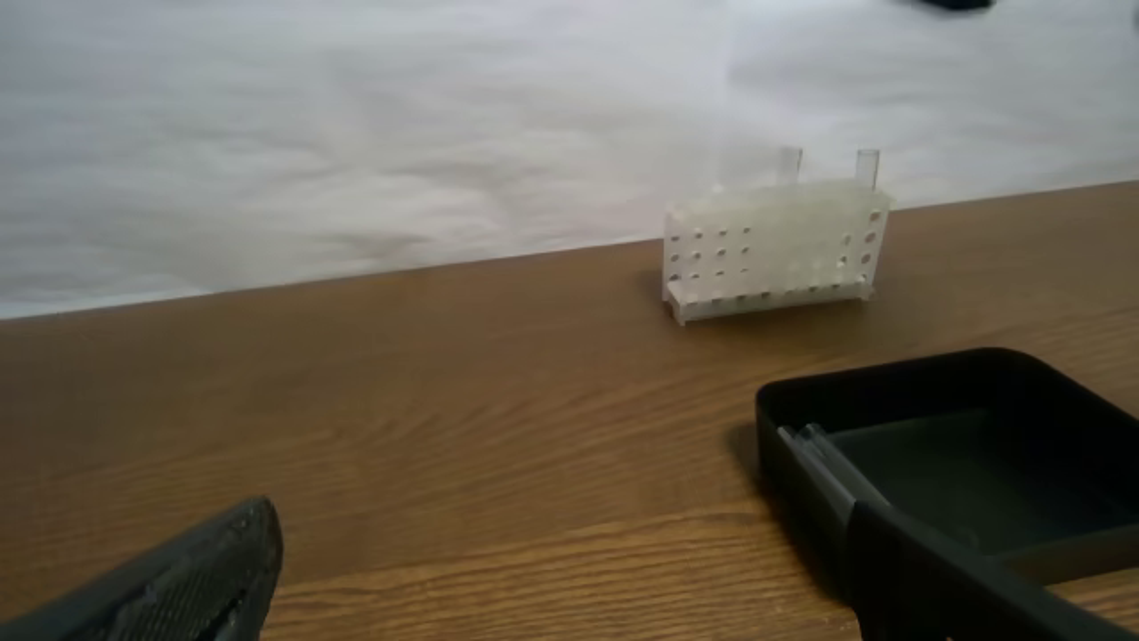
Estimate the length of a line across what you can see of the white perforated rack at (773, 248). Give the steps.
True size: about 18.6 cm
Edges: (664, 246), (887, 216)
Size in pixels = sqrt((887 - 664)^2 + (246 - 216)^2) = 225 px
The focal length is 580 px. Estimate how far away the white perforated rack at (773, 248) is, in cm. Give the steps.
Depth = focal length * true size / size in pixels = 580 * 18.6 / 225 = 47.9 cm
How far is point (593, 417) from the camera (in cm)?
39.2
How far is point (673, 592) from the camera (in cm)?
27.5
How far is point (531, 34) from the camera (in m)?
0.534
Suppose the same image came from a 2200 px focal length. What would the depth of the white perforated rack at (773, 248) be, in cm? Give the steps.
Depth = focal length * true size / size in pixels = 2200 * 18.6 / 225 = 181.9 cm
